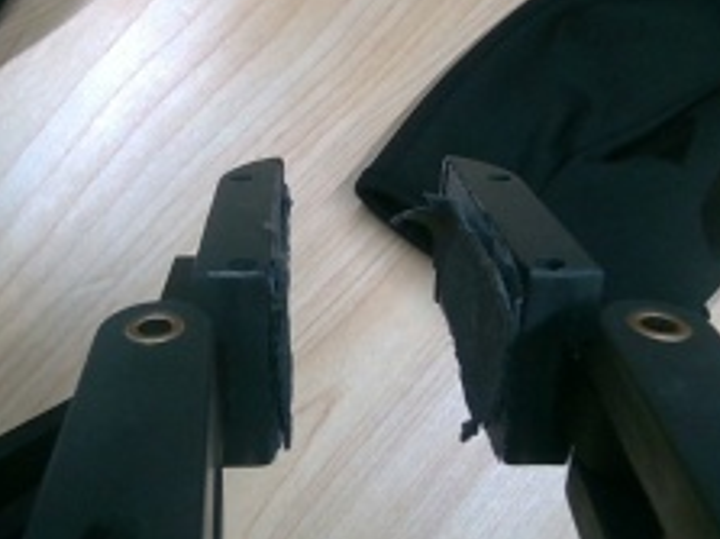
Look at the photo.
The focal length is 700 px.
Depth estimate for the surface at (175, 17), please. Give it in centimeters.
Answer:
That's 20.4 cm.
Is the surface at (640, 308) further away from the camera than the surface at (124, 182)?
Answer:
No.
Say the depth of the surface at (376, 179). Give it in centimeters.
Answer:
I'd estimate 19.0 cm.
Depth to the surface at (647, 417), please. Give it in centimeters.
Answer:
Roughly 6.5 cm from the viewpoint.
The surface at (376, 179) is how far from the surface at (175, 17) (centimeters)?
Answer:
The distance is about 8.0 cm.
